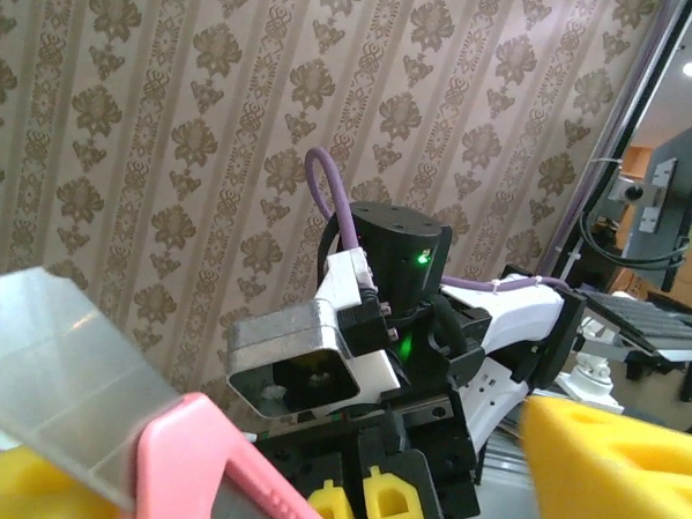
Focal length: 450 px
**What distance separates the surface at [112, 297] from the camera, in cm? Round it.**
72

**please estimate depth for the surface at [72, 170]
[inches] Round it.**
26

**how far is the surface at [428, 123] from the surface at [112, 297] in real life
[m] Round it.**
0.58

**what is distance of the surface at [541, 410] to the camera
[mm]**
84

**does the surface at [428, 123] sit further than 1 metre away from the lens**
no

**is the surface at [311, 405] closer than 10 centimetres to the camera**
no

